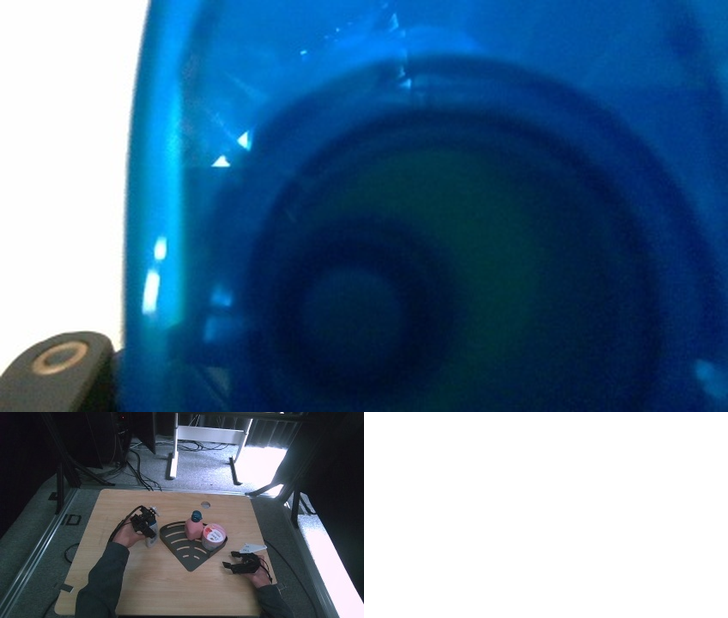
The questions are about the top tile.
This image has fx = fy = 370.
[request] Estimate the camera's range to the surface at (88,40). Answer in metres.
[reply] The surface at (88,40) is at a depth of 0.196 m.
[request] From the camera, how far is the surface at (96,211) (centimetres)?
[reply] From where the picture was taken, the surface at (96,211) is about 19.1 cm away.
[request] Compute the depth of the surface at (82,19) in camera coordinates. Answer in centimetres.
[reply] Seen from the camera, the surface at (82,19) lies at a depth of 19.7 cm.
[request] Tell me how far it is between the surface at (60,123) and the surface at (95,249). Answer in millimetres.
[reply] The direct distance between the surface at (60,123) and the surface at (95,249) works out to 70 mm.
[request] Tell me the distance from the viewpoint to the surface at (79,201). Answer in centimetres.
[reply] In camera coordinates, the surface at (79,201) has a depth of 19.2 cm.
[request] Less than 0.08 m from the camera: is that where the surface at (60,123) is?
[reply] Nope.
